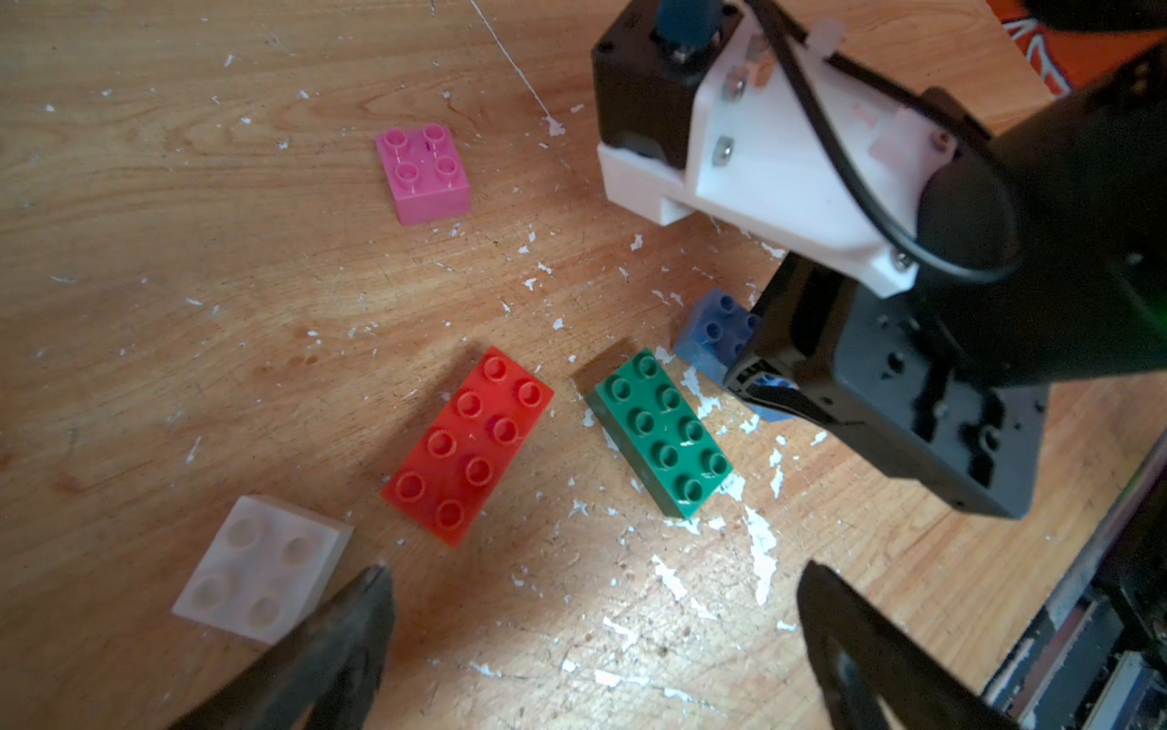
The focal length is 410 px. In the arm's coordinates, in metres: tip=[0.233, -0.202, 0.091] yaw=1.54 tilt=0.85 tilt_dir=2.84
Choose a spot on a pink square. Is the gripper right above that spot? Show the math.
Pink square: pixel (422, 175)
Where the gripper would land: (534, 552)
Offset right in the picture ≈ -0.059 m
Offset up in the picture ≈ 0.145 m
Picture right, in the arm's axes = (cos(yaw), sin(yaw)) = (cos(1.54), sin(1.54)) = (0.031, 1.000)
Picture up, in the arm's axes = (-sin(yaw), cos(yaw)) = (-1.000, 0.031)
Move = offset right × picture right + offset up × picture up = -0.059 × (0.031, 1.000) + 0.145 × (-1.000, 0.031) = (-0.147, -0.055) m
Target = tip + move = (0.233, -0.202) + (-0.147, -0.055) = (0.086, -0.257) m
Distance to move = √((-0.147)² + (-0.055)²) = 0.157 m
Lined up (within 0.02 m)? 0.157 ≥ 0.02, so no
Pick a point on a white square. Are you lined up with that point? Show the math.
White square: pixel (262, 567)
Where the gripper would land: (534, 552)
Offset right in the picture ≈ -0.086 m
Offset up in the picture ≈ 0.000 m
Picture right, in the arm's axes = (cos(yaw), sin(yaw)) = (cos(1.54), sin(1.54)) = (0.031, 1.000)
Picture up, in the arm's axes = (-sin(yaw), cos(yaw)) = (-1.000, 0.031)
Move = offset right × picture right + offset up × picture up = -0.086 × (0.031, 1.000) + 0.000 × (-1.000, 0.031) = (-0.003, -0.086) m
Target = tip + move = (0.233, -0.202) + (-0.003, -0.086) = (0.230, -0.288) m
Distance to move = √((-0.003)² + (-0.086)²) = 0.086 m
Lined up (within 0.02 m)? 0.086 ≥ 0.02, so no
